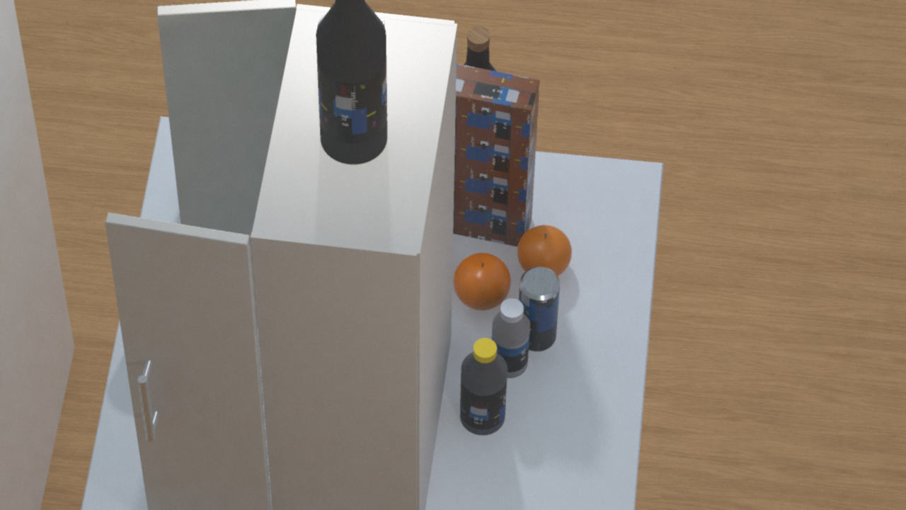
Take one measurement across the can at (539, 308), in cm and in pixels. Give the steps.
Physical size: about 4.7 cm
Opposite edges: (523, 308), (558, 310)
Apparent size = sqrt((558 - 523)^2 + (310 - 308)^2) = 35 px
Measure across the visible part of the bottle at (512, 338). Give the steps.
Physical size: about 4.8 cm
Opposite edges: (492, 338), (529, 338)
Apparent size = 529 - 492 = 37 px
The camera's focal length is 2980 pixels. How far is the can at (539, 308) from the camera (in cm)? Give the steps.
Depth = focal length * physical size / apparent size = 2980 * 4.7 / 35 = 400.2 cm
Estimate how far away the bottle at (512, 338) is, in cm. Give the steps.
Depth = focal length * physical size / apparent size = 2980 * 4.8 / 37 = 386.6 cm
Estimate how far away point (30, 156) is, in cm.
427.7
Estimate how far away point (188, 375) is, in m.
3.535
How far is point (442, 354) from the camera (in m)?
3.877
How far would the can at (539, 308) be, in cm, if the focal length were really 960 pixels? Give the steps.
Depth = focal length * physical size / apparent size = 960 * 4.7 / 35 = 128.9 cm
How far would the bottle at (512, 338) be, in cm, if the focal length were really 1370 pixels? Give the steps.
Depth = focal length * physical size / apparent size = 1370 * 4.8 / 37 = 177.7 cm
